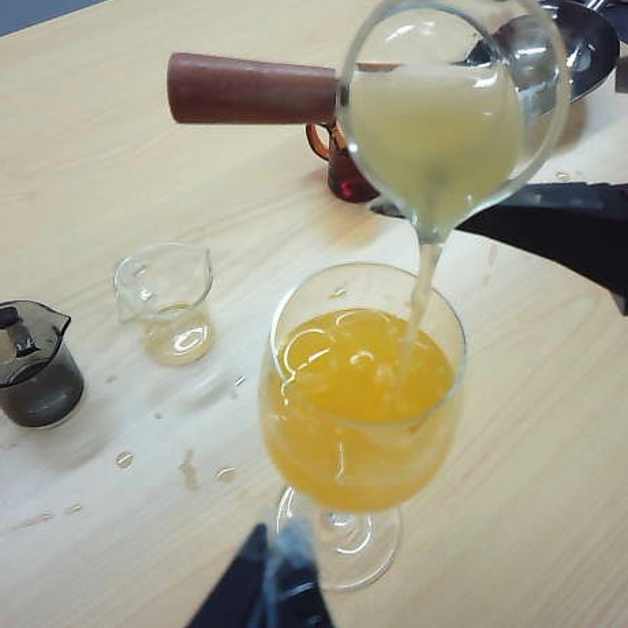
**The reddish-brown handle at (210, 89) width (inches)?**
~0.6 in

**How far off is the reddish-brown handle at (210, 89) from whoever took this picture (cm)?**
~16.5 cm

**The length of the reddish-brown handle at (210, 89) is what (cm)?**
~4.4 cm

